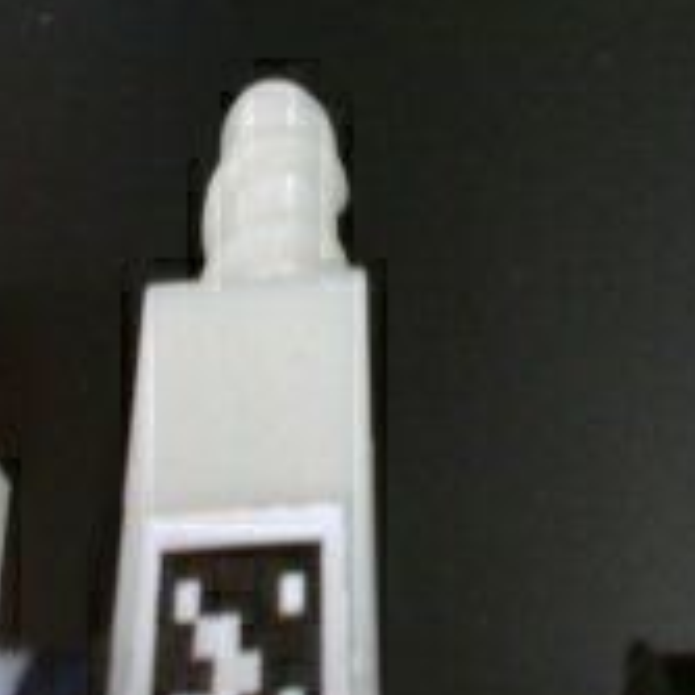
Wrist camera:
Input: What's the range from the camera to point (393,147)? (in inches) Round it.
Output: 5 in
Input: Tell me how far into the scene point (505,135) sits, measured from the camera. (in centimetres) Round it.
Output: 13 cm
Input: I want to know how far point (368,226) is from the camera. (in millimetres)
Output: 125 mm
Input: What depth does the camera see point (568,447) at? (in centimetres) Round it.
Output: 11 cm
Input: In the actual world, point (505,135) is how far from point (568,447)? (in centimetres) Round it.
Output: 4 cm
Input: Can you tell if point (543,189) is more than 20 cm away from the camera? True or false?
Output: False
